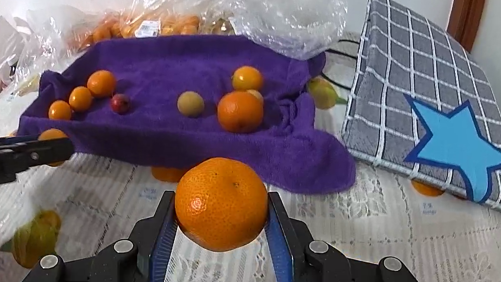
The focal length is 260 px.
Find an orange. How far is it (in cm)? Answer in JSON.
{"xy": [221, 207], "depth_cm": 9.7}
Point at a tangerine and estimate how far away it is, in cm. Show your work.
Pixel: (247, 77)
Opposite edges: (231, 77), (263, 78)
Size in pixels = sqrt((263 - 231)^2 + (78 - 77)^2) = 32 px
Real size ≈ 3.5 cm
Depth = focal length * real size / size in pixels = 260 * 3.5 / 32 = 28.4 cm
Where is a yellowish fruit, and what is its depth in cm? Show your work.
Pixel: (189, 103)
Opposite edges: (177, 104), (204, 104)
Size in pixels = 204 - 177 = 27 px
Real size ≈ 2.8 cm
Depth = focal length * real size / size in pixels = 260 * 2.8 / 27 = 27.0 cm
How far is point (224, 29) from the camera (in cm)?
38.0
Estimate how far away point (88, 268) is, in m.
0.067
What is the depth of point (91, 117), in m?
0.282
